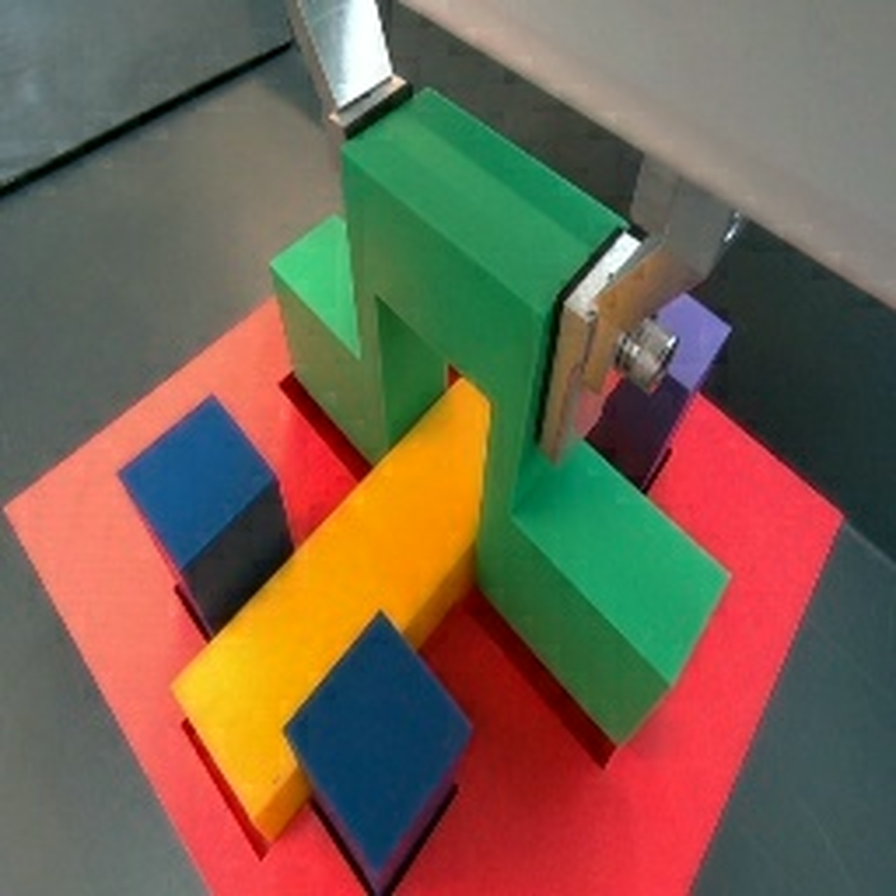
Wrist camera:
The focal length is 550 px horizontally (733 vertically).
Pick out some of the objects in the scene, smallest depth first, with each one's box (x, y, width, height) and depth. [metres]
- blue block: [287, 616, 185, 276]; 0.117 m
- blue block: [119, 396, 175, 238]; 0.140 m
- red square board: [7, 301, 833, 595]; 0.163 m
- yellow block: [175, 382, 315, 458]; 0.168 m
- purple block: [588, 294, 144, 196]; 0.193 m

